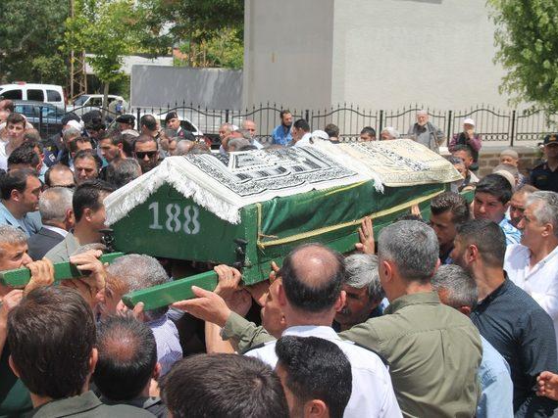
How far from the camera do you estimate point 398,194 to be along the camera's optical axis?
5.31m

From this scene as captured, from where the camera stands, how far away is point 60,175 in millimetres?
6134

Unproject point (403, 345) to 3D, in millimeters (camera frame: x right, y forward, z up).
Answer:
(482, 3075, -528)

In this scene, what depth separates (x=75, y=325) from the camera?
99.6 inches

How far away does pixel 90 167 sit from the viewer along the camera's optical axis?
261 inches

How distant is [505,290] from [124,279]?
184cm

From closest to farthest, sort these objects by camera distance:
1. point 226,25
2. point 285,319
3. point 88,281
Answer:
point 285,319 < point 88,281 < point 226,25

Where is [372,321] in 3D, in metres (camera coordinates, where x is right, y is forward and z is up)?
(0.37, 3.13, -0.45)

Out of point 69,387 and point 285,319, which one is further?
point 285,319

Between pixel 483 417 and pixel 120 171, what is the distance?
358 centimetres

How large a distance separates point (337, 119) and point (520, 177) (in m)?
9.94

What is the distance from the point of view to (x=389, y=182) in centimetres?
512

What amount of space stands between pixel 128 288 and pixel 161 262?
0.66m

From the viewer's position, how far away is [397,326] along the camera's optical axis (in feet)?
10.2

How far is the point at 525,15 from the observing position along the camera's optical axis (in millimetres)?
12090

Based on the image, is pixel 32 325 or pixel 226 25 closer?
pixel 32 325

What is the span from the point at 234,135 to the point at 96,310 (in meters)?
6.00

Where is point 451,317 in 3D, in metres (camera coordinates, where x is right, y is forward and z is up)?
(0.70, 3.24, -0.44)

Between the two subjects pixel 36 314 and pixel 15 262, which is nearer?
pixel 36 314

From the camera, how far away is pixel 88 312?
2.62 meters

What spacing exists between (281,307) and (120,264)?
0.98 metres

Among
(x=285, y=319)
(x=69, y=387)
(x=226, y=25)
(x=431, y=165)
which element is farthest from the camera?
(x=226, y=25)

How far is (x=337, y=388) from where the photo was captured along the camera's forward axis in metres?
2.43
